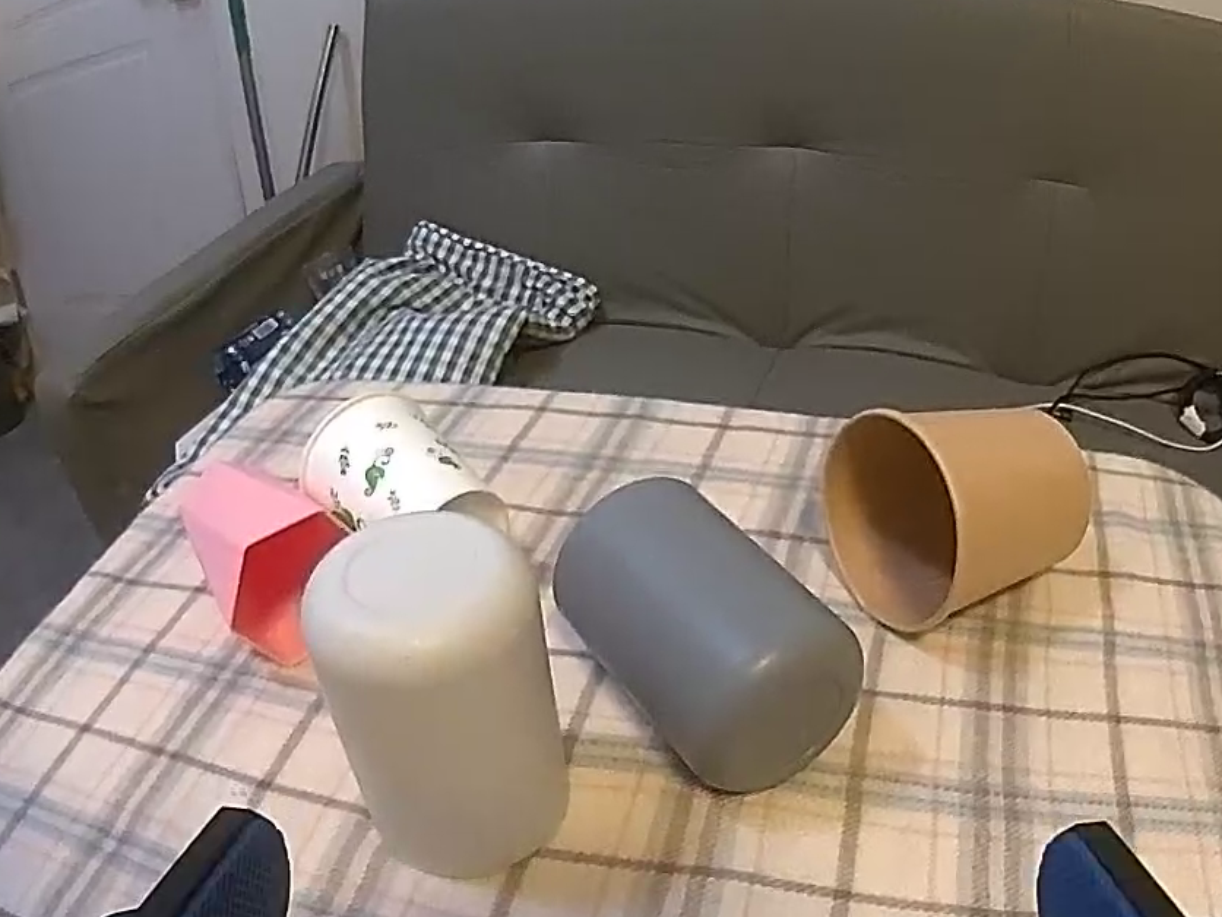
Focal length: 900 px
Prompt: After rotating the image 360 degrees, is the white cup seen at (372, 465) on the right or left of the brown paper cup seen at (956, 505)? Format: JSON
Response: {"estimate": "left"}

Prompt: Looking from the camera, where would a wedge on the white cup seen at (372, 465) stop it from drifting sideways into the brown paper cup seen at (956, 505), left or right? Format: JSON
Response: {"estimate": "right"}

